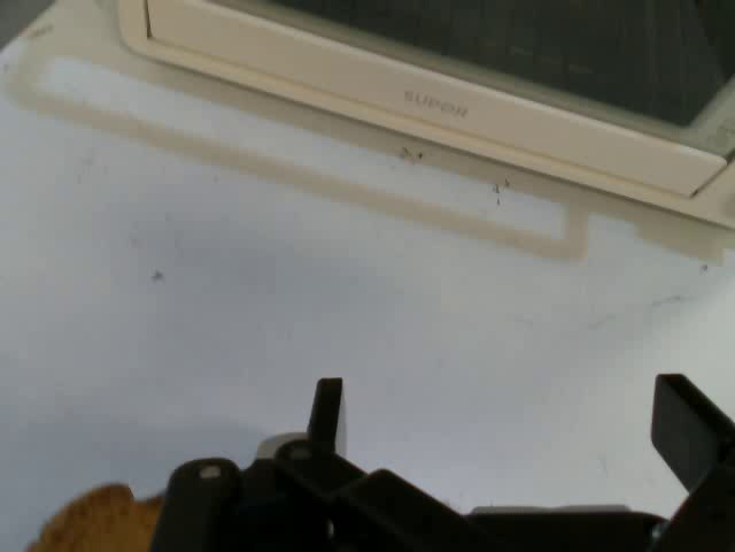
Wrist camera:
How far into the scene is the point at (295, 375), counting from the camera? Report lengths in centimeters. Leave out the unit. 24.7
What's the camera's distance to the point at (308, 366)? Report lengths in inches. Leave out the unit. 9.8
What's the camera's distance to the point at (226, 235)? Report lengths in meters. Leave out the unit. 0.271
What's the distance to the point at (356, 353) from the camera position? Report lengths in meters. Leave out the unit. 0.256
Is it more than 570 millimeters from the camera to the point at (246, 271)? no
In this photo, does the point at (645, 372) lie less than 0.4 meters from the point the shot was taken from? yes
